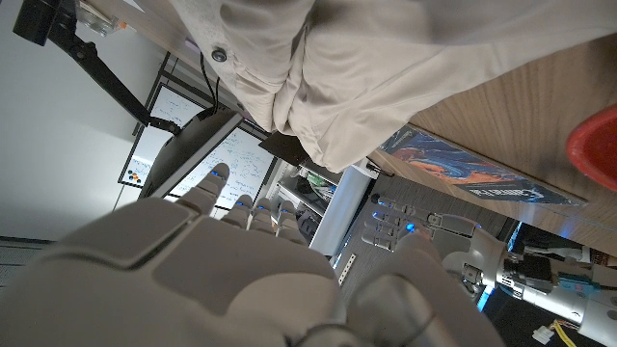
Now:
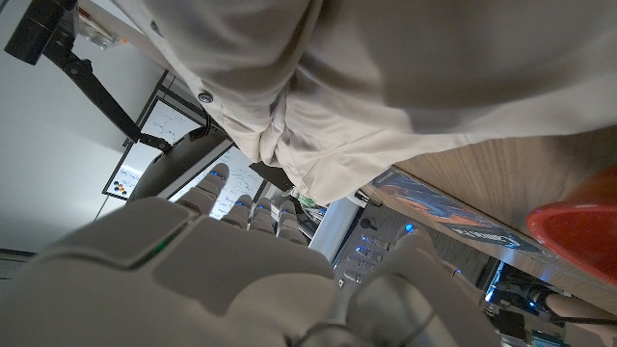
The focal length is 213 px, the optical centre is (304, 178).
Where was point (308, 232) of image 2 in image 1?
[318, 211]
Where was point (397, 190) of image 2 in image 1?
[413, 153]
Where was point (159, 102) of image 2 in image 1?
[163, 88]
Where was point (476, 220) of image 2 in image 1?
[498, 174]
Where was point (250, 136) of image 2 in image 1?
[264, 99]
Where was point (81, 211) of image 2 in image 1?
[98, 201]
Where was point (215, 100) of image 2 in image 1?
[228, 58]
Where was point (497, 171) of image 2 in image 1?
[528, 108]
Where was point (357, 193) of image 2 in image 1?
[369, 164]
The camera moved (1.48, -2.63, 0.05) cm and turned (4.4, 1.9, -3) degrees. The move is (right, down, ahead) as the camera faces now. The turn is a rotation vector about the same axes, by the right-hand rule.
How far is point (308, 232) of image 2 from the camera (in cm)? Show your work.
Same point in image 1: (318, 211)
Lens distortion: small
With the camera's turn undone = (318, 211) rotated by (-4.4, -1.9, 3) degrees = (309, 228)
Disparity in y = 228 - 232 = -4 px, too small to triangulate
Estimated depth: about 203.8 cm
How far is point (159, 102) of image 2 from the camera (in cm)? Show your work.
Same point in image 1: (163, 88)
Lens distortion: small, but non-square pixels can throw off triangulation
Estimated depth: about 165.3 cm
